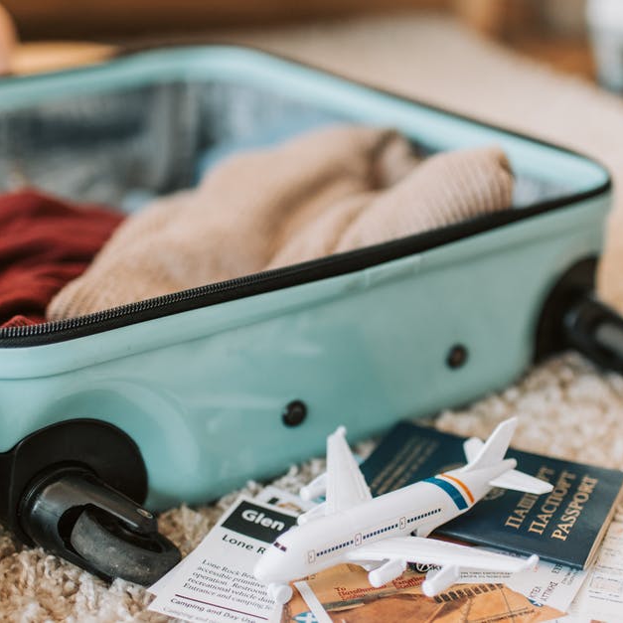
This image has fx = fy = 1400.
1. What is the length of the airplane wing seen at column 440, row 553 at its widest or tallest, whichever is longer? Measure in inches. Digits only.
3.2
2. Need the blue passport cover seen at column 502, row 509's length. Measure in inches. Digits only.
4.7
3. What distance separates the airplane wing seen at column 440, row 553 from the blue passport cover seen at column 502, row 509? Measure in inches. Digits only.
2.8
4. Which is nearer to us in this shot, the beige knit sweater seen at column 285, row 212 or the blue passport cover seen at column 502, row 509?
blue passport cover
